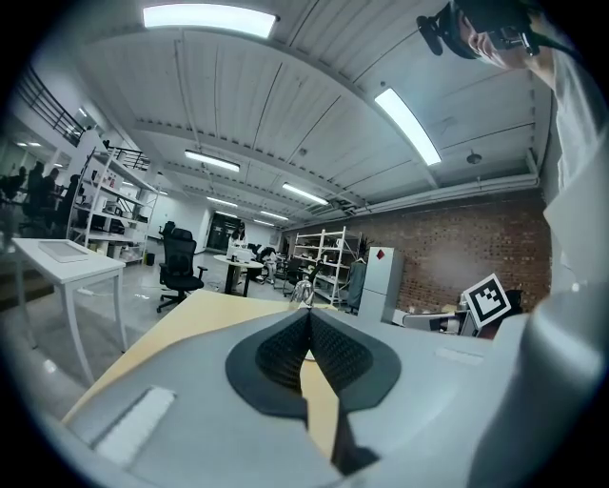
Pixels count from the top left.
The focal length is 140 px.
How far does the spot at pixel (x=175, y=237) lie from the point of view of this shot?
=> ~1694 millimetres.
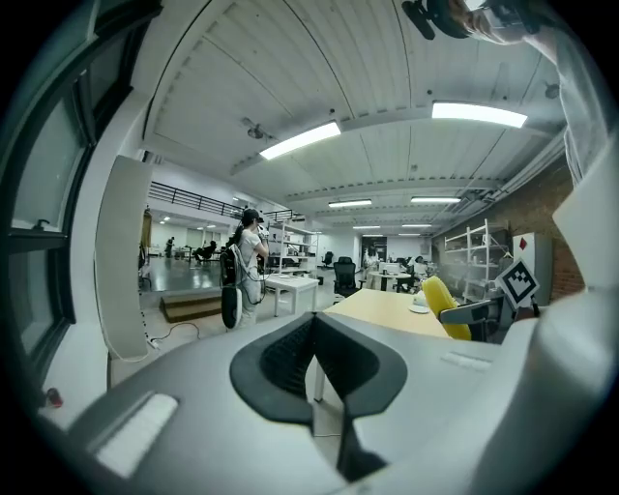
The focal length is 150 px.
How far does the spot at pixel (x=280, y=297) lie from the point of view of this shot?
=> ~3461 millimetres.
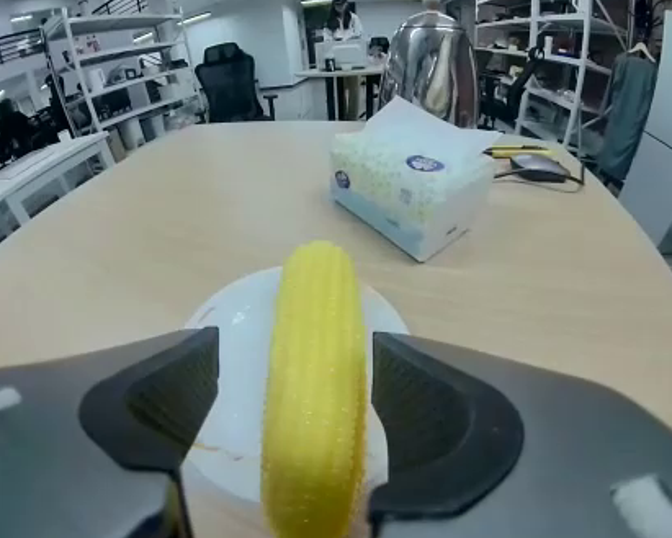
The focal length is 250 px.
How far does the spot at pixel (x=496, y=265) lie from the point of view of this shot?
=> ~210 millimetres.
